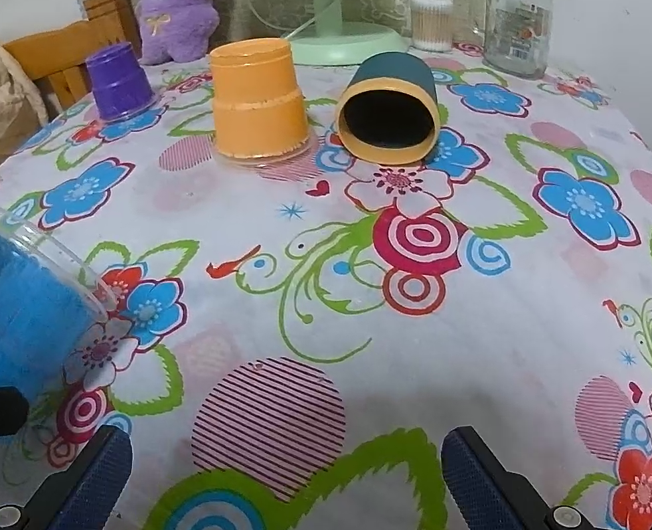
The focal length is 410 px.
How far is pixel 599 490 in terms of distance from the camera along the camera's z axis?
11.3 cm

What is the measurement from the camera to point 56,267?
0.429 ft

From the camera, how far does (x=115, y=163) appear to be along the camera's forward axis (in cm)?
31.3

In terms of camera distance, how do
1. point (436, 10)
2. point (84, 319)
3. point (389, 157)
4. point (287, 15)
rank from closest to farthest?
point (84, 319) < point (389, 157) < point (436, 10) < point (287, 15)

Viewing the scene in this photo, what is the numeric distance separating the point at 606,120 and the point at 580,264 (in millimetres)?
267

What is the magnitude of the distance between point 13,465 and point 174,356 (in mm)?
97

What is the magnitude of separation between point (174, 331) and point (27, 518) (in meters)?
0.127

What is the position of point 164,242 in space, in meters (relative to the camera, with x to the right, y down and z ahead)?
(-0.094, -0.015, 0.226)

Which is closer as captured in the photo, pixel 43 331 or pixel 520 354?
pixel 43 331

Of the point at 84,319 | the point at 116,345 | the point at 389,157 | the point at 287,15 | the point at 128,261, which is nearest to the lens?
the point at 84,319

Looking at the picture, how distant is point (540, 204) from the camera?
0.233 meters

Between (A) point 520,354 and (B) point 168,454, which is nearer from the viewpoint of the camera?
(B) point 168,454

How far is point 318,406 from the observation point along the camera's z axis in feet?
0.489

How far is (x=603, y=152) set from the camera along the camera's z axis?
289 mm

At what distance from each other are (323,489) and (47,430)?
0.127 meters

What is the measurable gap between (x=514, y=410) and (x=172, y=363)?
0.145 meters

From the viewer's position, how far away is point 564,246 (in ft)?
0.675

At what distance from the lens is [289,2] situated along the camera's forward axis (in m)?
0.539

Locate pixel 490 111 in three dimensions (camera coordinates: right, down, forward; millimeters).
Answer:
(150, -142, 333)

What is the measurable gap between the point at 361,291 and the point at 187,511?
12.0cm

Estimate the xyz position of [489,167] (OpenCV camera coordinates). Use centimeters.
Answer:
(11.4, -6.9, 26.3)

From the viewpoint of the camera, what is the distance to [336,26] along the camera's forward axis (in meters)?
0.460

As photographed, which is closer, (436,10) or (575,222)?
(575,222)
